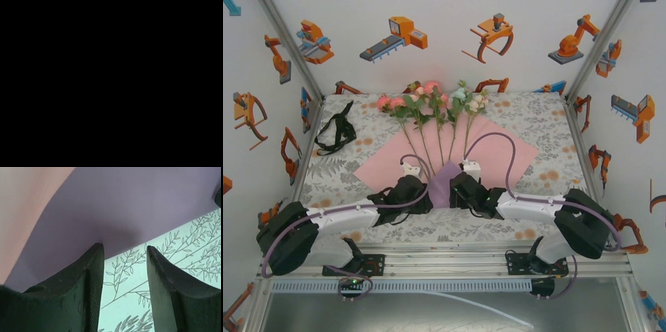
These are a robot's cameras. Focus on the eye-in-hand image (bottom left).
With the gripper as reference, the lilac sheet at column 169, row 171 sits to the right.
